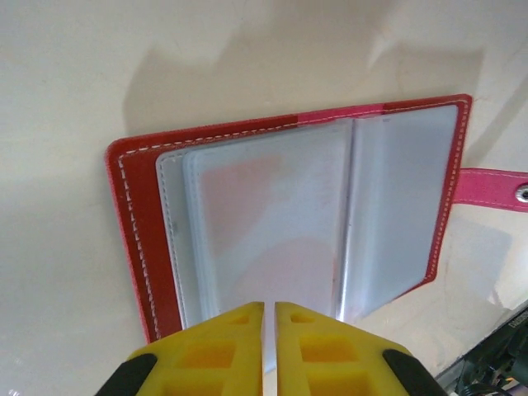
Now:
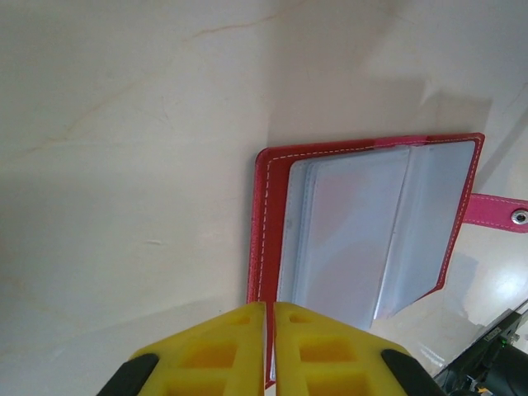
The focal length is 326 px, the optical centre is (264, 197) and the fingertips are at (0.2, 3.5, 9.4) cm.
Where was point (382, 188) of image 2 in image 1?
[314, 175]
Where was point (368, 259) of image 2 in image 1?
[311, 260]
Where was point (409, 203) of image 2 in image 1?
[364, 189]
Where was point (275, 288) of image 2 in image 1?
[175, 304]
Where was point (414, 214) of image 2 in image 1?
[375, 201]
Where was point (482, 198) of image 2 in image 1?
[478, 173]
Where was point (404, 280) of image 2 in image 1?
[373, 278]
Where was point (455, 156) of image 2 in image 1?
[427, 125]
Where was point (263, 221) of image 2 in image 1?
[133, 229]
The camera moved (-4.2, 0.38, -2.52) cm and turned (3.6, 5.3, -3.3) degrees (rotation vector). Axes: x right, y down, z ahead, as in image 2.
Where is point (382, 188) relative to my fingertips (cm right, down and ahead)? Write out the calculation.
Same point in image 1: (314, 175)
Lens distortion: small
Corrected for the turn = (314, 175) rotated by (-3.6, -5.3, 3.3) degrees = (284, 198)
Shift in x = 284 - 382 = -98 px
Pixels from centre = 284 - 264 = 20 px
Depth = (focal length * move right - pixels from centre * move ahead) / shift = (326 * (-4.2) - 20 * (-2.52)) / (-98) = (-1369.2 - (-50.4)) / (-98) = -1318.8 / (-98) = 13.5 cm
Right of the camera = (x - centre x) * depth / focal length = (382 - 264) * 13.5 / 326 = 4.9 cm
Down from the camera = (y - centre y) * depth / focal length = (188 - 197) * 13.5 / 326 = -0.4 cm
Offset = (right, down, depth) - fingertips = (4.9, -0.4, 13.5) - (0.2, 3.5, 9.4) = (4.7, -3.9, 4.1) cm
Between the fingers? no
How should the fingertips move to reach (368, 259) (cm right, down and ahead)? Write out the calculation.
Same point in image 1: (311, 260)
Lens distortion: small
Corrected for the turn = (311, 260) rotated by (-3.6, -5.3, 3.3) degrees = (277, 283)
Shift in x = 277 - 368 = -91 px
Pixels from centre = 277 - 264 = 13 px
Depth = (focal length * move right - pixels from centre * move ahead) / shift = (326 * (-4.2) - 13 * (-2.52)) / (-91) = (-1369.2 - (-32.76)) / (-91) = -1336.44 / (-91) = 14.7 cm
Right of the camera = (x - centre x) * depth / focal length = (368 - 264) * 14.7 / 326 = 4.7 cm
Down from the camera = (y - centre y) * depth / focal length = (259 - 197) * 14.7 / 326 = 2.8 cm
Offset = (right, down, depth) - fingertips = (4.7, 2.8, 14.7) - (0.2, 3.5, 9.4) = (4.5, -0.7, 5.3) cm
Between the fingers? no
